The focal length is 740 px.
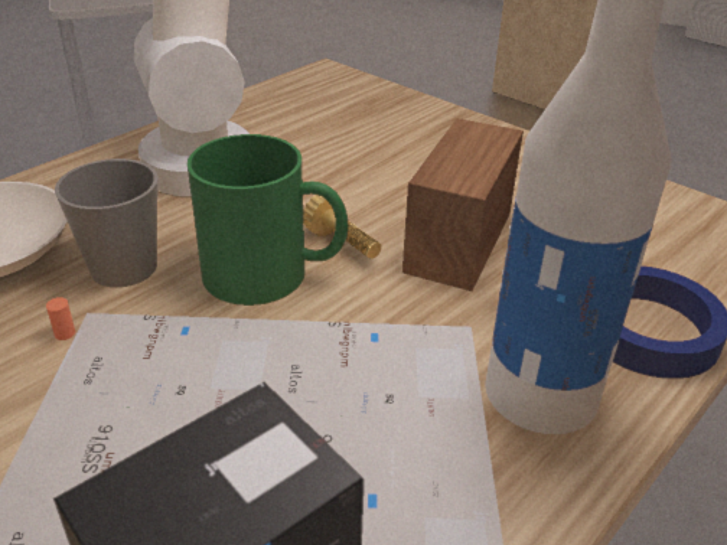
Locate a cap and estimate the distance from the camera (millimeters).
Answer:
[61, 319], 532 millimeters

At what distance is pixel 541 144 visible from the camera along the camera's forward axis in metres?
0.391

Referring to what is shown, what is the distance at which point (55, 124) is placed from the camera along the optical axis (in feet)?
7.897

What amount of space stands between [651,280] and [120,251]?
1.361ft

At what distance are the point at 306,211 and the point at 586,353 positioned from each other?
28.7 centimetres

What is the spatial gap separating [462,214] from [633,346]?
15.3cm

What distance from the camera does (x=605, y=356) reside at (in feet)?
1.493

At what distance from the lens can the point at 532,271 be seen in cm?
42.4

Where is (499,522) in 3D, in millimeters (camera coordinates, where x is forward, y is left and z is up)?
(433, -78, -143)

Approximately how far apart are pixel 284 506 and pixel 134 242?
367 millimetres

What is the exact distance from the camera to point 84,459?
18.05 inches

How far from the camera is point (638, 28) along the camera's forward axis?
0.350m

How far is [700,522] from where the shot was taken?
1.268m

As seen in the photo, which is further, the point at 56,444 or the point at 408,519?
the point at 56,444

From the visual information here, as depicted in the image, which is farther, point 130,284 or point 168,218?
point 168,218

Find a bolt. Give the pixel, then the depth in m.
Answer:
[325,225], 0.648 m

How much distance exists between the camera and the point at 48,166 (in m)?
0.753

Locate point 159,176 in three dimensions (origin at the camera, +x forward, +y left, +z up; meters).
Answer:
(0.698, 0.195, 0.092)

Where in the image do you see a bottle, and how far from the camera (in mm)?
(587, 199), 382 mm
